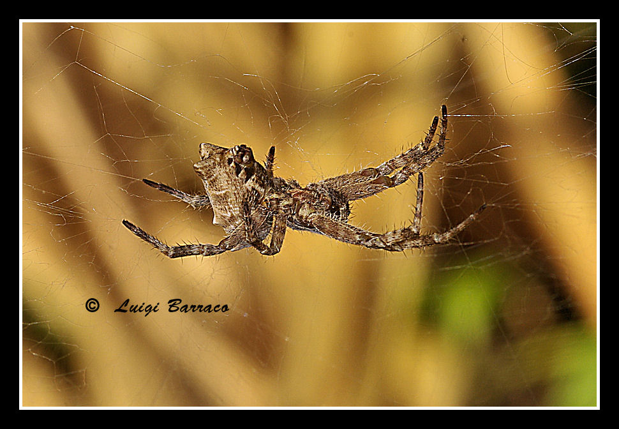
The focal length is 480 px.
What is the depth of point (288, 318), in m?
0.056
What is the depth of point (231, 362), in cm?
5.6
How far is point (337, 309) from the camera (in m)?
0.056
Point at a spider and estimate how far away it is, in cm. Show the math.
Position in the image: (298, 205)
Edges: (122, 223), (485, 205)
Span in pixels = sqrt((485 - 122)^2 + (223 - 205)^2) = 363 px
Physical span: about 3.1 cm
Distance from the camera = focal length * physical span / span in pixels = 480 * 3.1 / 363 = 4.1 cm
